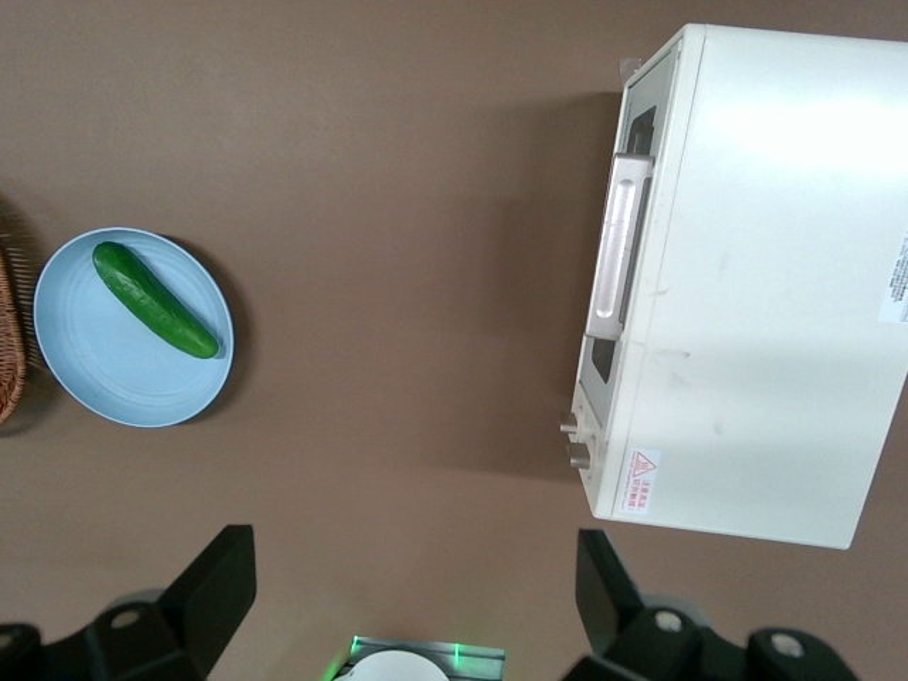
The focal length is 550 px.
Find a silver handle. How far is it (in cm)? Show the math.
Location: (632, 169)
Opposite edges: (603, 338), (633, 155)
Span in pixels = √((633 - 603)² + (338 - 155)²) = 185 px
Real span ≈ 13.2 cm
Distance from the camera = focal length × real span / span in pixels = 550 × 13.2 / 185 = 39.2 cm
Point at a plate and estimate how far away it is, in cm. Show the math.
Location: (111, 362)
Opposite edges: (86, 232), (180, 420)
Span in pixels = √((180 - 86)² + (420 - 232)²) = 210 px
Real span ≈ 22.6 cm
Distance from the camera = focal length × real span / span in pixels = 550 × 22.6 / 210 = 59.2 cm
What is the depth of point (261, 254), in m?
0.598
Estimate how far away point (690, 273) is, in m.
0.379
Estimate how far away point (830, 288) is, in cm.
37.5
